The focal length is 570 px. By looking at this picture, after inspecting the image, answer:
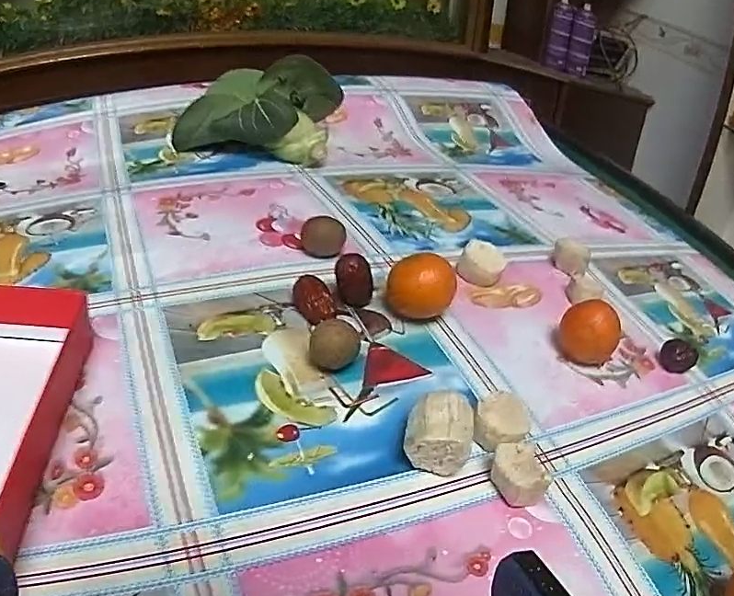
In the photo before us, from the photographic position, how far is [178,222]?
0.33 m

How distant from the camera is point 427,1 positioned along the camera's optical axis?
1304 mm

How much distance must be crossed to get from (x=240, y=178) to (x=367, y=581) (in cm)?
30.9

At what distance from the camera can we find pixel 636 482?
0.21 meters

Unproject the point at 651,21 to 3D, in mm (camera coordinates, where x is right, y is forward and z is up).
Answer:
(893, 1424, 856)

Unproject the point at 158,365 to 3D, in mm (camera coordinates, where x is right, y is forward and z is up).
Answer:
(-87, 224, -27)

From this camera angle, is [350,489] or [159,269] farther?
[159,269]

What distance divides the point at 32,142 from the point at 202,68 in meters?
0.79

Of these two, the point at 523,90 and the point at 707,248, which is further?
the point at 523,90

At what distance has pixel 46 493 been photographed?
0.16 metres

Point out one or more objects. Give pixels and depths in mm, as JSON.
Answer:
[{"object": "leafy green vegetable", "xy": [263, 113], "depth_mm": 413}, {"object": "dark plum", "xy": [677, 357], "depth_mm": 277}, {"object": "red tray", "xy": [51, 403], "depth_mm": 172}]

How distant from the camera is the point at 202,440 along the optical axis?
0.20m

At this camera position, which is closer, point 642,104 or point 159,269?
point 159,269

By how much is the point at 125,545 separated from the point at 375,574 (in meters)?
0.08

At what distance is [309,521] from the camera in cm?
17.3

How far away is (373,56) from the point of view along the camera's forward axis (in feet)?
4.12

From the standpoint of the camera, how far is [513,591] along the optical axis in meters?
0.09

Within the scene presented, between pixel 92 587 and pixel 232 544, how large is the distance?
0.152 feet
